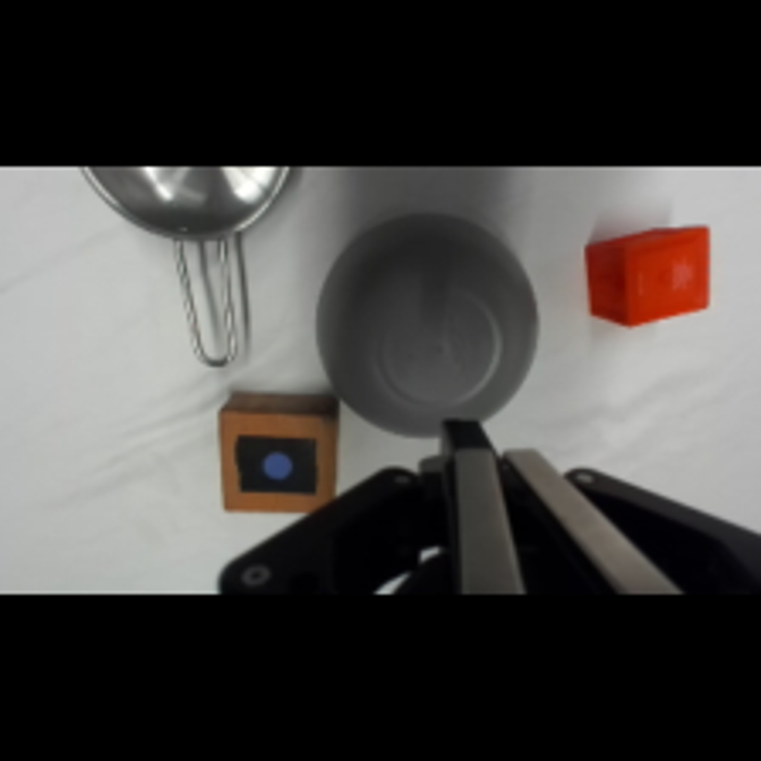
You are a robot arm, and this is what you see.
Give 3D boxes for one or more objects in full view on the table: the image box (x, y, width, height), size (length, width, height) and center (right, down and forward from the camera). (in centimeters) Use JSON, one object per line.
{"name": "gray bowl", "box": [316, 214, 224, 224], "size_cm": [15.4, 15.0, 6.5], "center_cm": [3.2, -4.2, 30.7]}
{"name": "red block", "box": [588, 228, 122, 98], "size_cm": [6.3, 6.0, 5.3], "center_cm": [19.6, -8.0, 31.1]}

